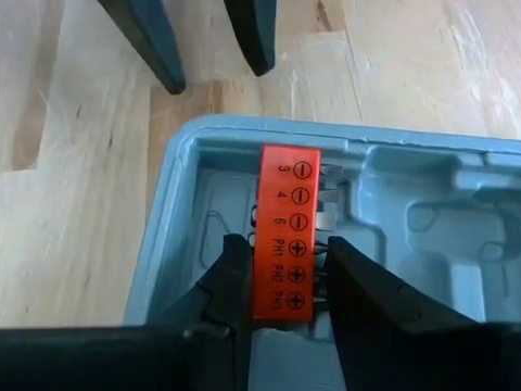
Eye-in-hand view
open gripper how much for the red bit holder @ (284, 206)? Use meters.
0.018

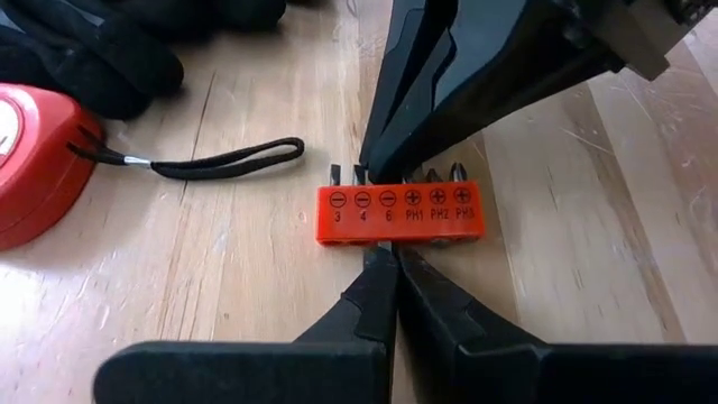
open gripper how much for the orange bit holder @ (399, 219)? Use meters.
0.018

